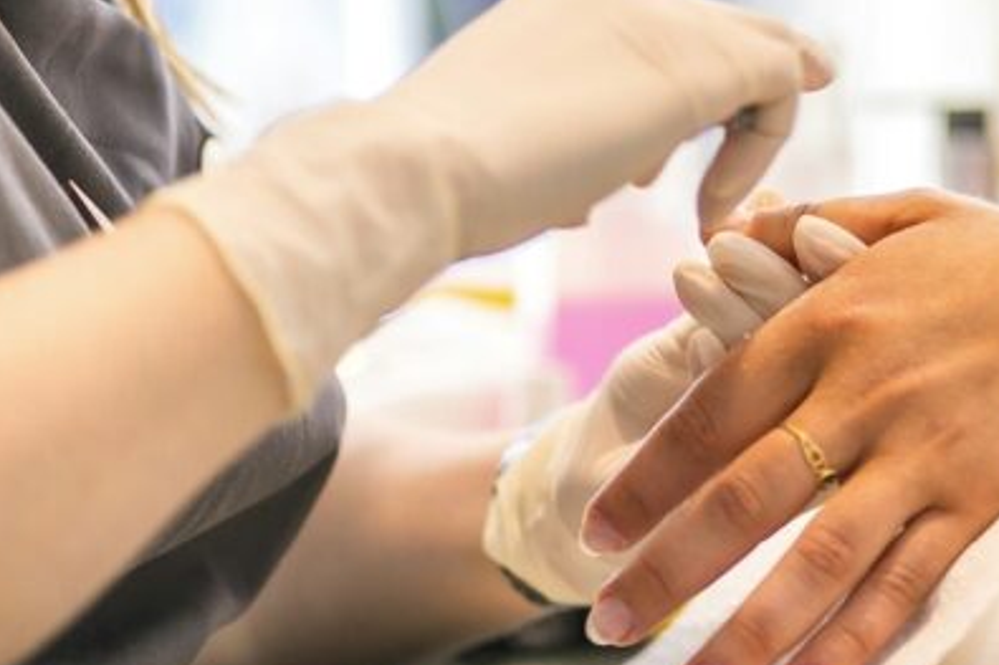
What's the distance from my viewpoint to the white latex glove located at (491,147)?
0.889 m
